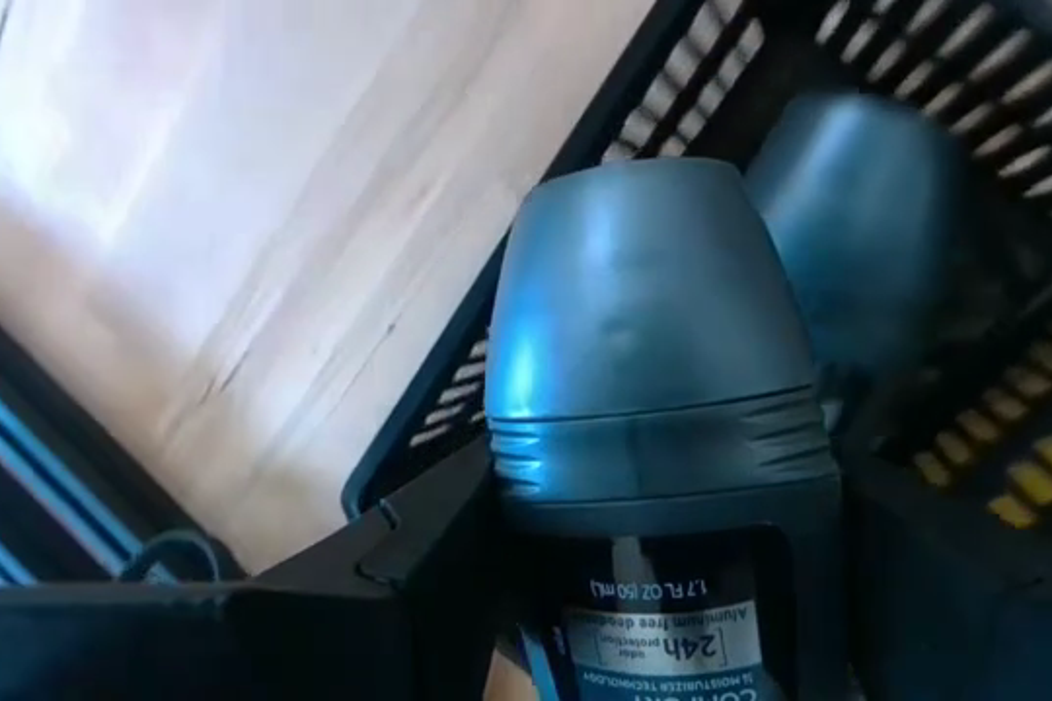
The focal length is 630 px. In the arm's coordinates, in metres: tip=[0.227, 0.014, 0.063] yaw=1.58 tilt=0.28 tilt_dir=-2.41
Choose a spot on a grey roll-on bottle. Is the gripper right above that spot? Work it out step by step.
Grey roll-on bottle: pixel (657, 417)
Where the gripper would land: (656, 465)
Error right in the image ≈ 0.003 m
Error up in the image ≈ 0.016 m
Image right, in the arm's axes = (cos(yaw), sin(yaw)) = (cos(1.58), sin(1.58)) = (-0.009, 1.000)
Image up, in the arm's axes = (-sin(yaw), cos(yaw)) = (-1.000, -0.009)
Move = error right × image right + error up × image up = 0.003 × (-0.009, 1.000) + 0.016 × (-1.000, -0.009) = (-0.016, 0.003) m
Target = tip + move = (0.227, 0.014) + (-0.016, 0.003) = (0.211, 0.017) m
Distance to move = √((-0.016)² + 0.003²) = 0.016 m
Lined up (within 0.02 m)? 0.016 < 0.02, so yes
